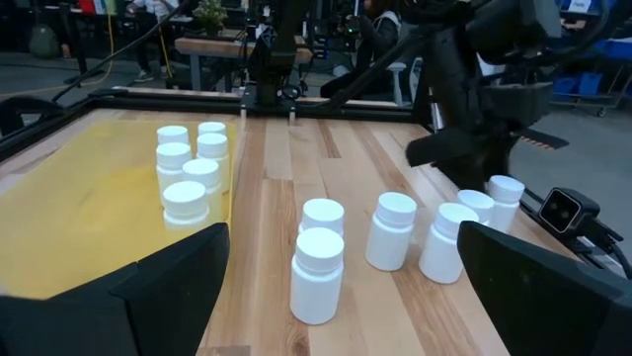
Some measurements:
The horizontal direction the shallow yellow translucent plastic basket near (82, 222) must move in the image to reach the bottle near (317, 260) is right.
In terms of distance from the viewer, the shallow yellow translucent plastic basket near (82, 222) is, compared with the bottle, farther.
